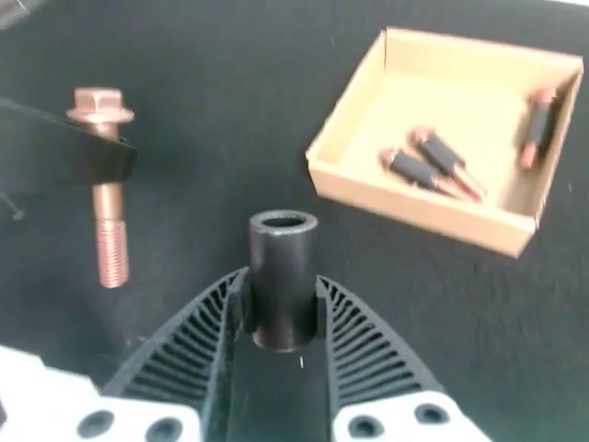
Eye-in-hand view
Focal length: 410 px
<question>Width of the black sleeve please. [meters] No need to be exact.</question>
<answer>around 0.02 metres</answer>
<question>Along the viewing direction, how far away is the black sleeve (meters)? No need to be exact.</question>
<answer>around 0.11 metres</answer>
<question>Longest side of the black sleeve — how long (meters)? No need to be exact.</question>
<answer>around 0.04 metres</answer>
